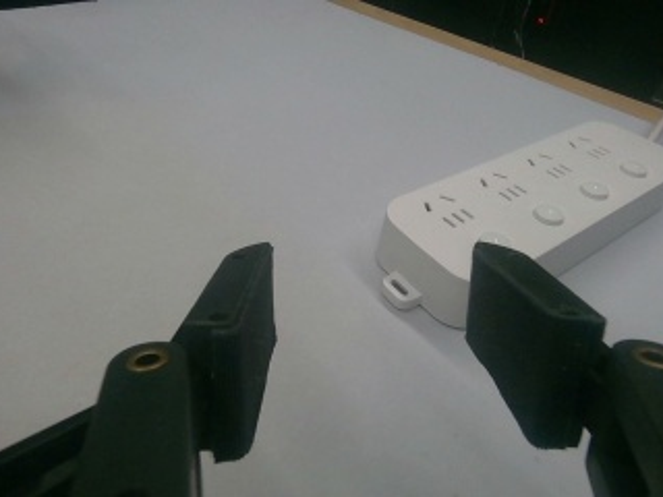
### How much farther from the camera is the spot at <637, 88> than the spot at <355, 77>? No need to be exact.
105 cm

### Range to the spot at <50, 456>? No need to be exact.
6 cm

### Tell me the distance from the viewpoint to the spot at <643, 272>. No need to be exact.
24 cm

